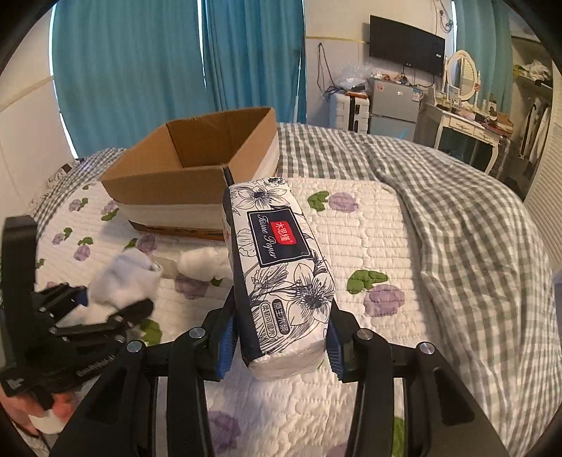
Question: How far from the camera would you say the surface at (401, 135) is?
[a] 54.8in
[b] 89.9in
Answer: a

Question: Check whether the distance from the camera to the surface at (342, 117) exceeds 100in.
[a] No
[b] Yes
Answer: a

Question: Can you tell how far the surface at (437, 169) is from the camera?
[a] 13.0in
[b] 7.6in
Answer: a

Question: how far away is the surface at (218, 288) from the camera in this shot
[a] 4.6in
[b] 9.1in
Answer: b

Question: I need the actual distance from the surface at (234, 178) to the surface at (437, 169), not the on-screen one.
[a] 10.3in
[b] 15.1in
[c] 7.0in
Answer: b

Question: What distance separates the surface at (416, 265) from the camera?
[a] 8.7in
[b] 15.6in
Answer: a

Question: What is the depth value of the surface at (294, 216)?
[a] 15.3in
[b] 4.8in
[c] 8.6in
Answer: b

